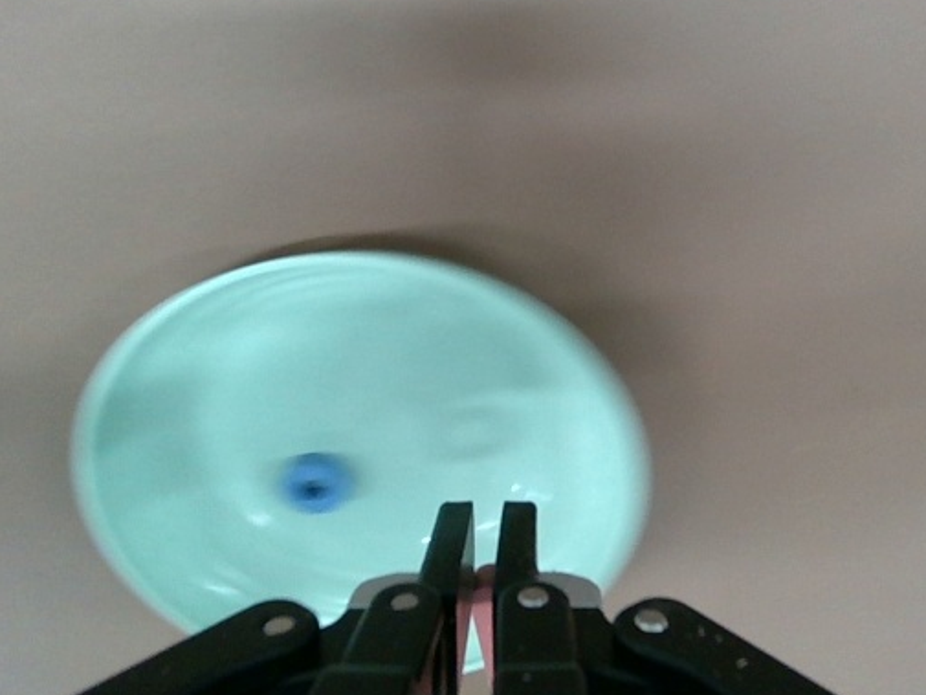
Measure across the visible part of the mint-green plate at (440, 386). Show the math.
Physical size ≈ 18.9 cm
Edges: (75, 469), (628, 399)
Apparent size = √((628 − 75)² + (469 − 399)²) = 557 px
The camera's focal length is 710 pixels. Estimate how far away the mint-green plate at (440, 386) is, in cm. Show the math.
Distance = focal length × physical size ÷ apparent size = 710 × 18.9 ÷ 557 = 24.1 cm
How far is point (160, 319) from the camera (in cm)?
22.0
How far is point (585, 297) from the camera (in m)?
0.253
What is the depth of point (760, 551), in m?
0.312
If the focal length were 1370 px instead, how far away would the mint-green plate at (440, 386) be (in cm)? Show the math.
Distance = focal length × physical size ÷ apparent size = 1370 × 18.9 ÷ 557 = 46.5 cm
